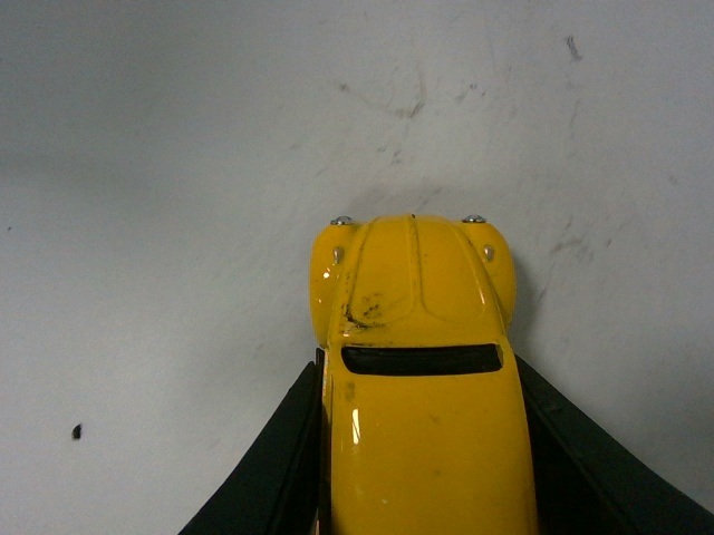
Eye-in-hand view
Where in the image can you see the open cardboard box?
This photo doesn't show any open cardboard box.
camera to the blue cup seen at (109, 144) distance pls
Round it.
I don't see the blue cup anywhere in the frame.
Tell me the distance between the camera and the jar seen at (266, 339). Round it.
The camera can't see the jar from here.
Estimate depth: the table seen at (169, 223). Round it.
The z-distance from the camera to the table seen at (169, 223) is 5 in.
What's the distance between point (389, 450) and point (227, 140)? Round it.
Measured point to point, point (389, 450) and point (227, 140) are 4 in apart.
